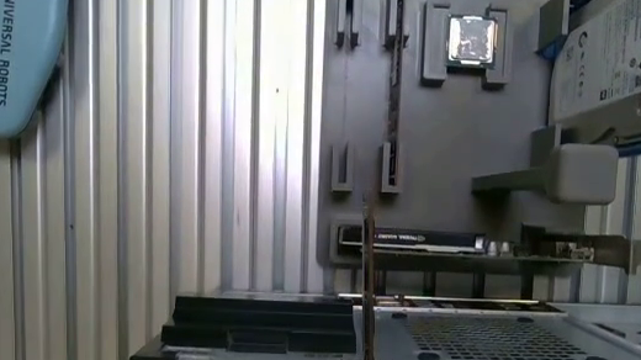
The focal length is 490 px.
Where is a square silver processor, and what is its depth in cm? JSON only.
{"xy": [471, 32], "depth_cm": 34.8}
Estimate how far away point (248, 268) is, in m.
0.375
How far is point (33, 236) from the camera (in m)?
0.368
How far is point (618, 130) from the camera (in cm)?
28.2
